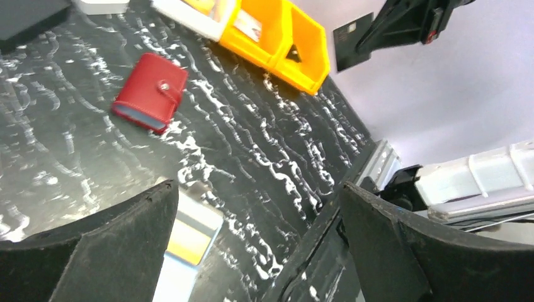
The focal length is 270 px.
* **the card holder at (147, 102) width across:** 73 mm
